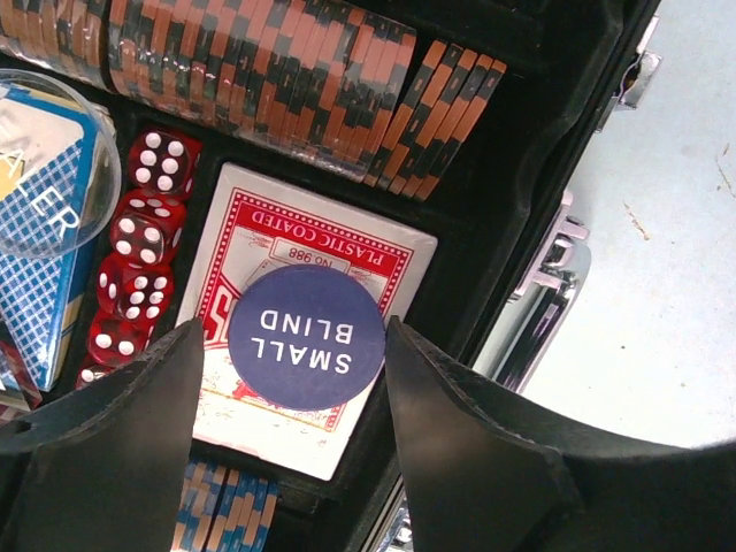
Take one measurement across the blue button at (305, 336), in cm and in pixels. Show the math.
True span: about 4.4 cm
Endpoints: (305, 263), (305, 411)
Apparent span = 411 - 263 = 148 px
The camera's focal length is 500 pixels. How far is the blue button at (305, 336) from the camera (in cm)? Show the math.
Depth = focal length * true span / apparent span = 500 * 4.4 / 148 = 14.9 cm
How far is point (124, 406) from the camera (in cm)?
8.4
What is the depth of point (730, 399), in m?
0.18
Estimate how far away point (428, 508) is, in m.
0.10
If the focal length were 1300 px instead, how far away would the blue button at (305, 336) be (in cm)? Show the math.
Depth = focal length * true span / apparent span = 1300 * 4.4 / 148 = 38.6 cm
